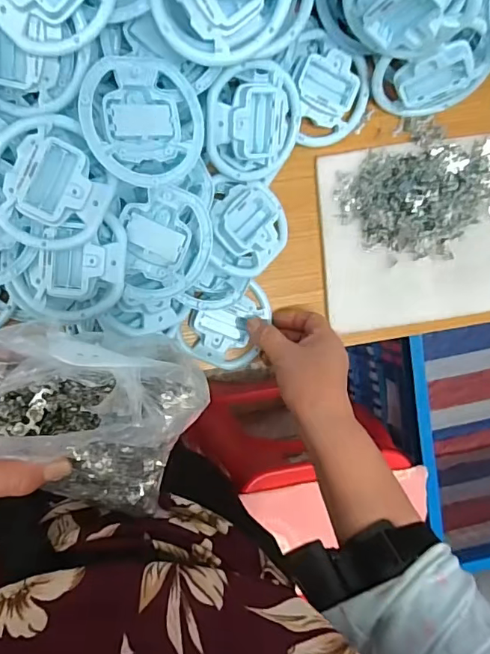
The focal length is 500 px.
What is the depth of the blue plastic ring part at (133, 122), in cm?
40.5
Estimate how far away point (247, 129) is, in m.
0.45
